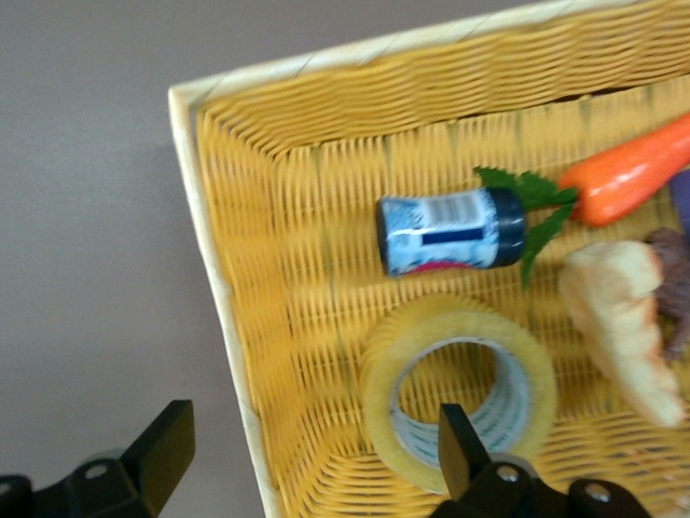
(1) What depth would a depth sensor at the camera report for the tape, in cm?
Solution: 28.0 cm
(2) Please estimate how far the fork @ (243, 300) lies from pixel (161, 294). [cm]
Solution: No fork in view
